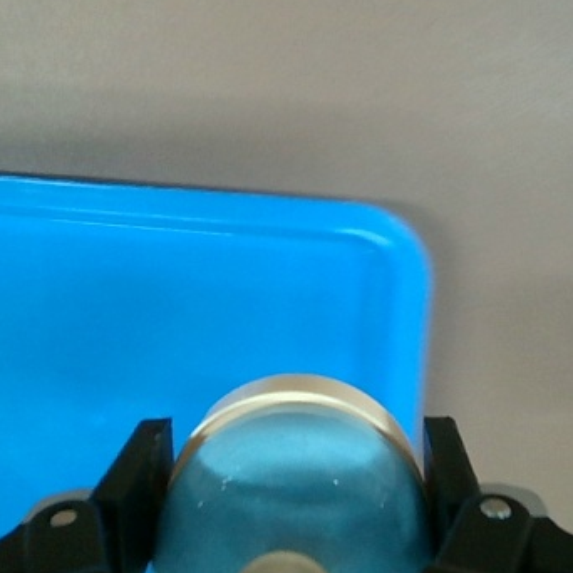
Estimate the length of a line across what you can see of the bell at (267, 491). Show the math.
True size ≈ 5.2 cm
Opposite edges: (168, 491), (424, 491)
Apparent size = 424 − 168 = 256 px
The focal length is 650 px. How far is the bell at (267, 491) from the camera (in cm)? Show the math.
Distance from the camera = focal length × true size / apparent size = 650 × 5.2 / 256 = 13.2 cm
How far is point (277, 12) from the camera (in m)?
0.309
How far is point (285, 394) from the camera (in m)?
0.142
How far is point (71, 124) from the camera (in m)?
0.321
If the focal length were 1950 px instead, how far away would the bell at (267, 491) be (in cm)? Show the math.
Distance from the camera = focal length × true size / apparent size = 1950 × 5.2 / 256 = 39.6 cm
